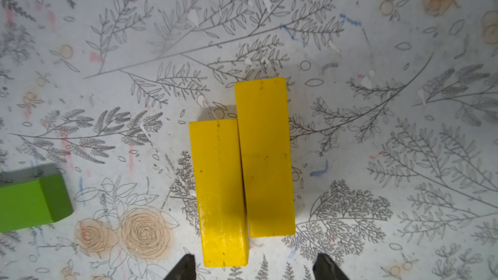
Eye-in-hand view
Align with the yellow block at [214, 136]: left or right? Should be left.
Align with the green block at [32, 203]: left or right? Should be left.
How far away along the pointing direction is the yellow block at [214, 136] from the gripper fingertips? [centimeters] 4.7 cm from the fingertips.
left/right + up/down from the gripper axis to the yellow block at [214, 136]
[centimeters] You'd move 2.5 cm left and 4.4 cm up.
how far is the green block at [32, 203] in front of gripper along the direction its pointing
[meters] I'd say 0.039 m.
